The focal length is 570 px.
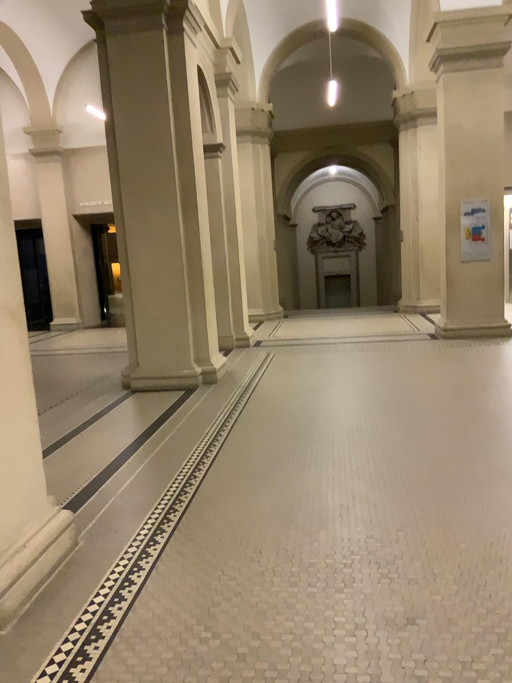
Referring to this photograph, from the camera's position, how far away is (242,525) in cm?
306

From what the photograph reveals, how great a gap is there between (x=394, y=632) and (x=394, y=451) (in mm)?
1947

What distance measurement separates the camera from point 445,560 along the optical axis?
2602 millimetres

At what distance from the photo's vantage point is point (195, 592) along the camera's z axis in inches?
97.5

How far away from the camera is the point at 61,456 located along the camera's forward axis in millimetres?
4309

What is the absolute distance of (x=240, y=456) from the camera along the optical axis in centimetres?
412

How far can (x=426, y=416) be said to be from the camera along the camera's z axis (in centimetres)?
473

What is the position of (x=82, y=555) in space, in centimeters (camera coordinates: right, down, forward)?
(-87, 111, 287)

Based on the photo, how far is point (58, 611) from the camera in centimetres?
241

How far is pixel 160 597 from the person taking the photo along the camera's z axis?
8.06ft

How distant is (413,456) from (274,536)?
1399mm

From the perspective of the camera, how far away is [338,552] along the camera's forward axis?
107 inches

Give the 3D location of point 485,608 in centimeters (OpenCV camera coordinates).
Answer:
(91, 109, 225)

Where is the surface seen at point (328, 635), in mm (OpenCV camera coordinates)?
(278, 1143, 2158)

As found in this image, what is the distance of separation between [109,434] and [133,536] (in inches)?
72.5

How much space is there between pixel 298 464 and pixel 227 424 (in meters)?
1.10

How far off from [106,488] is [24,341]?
133 centimetres
